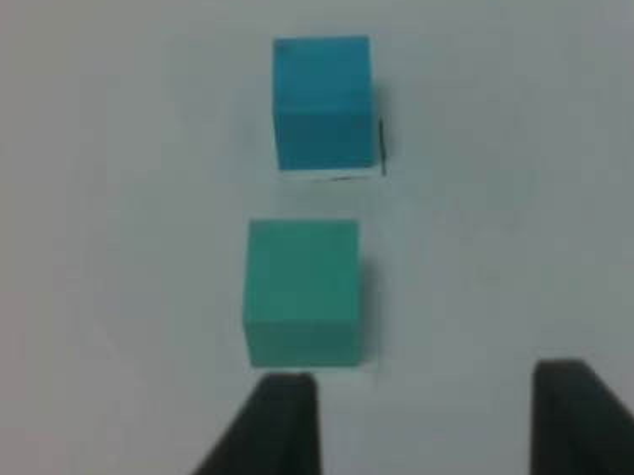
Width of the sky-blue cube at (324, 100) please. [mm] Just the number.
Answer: 40
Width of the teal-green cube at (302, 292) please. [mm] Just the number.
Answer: 41
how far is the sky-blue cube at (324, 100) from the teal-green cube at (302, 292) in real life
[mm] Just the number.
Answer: 86
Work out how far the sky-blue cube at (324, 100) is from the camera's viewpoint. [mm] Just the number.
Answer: 410
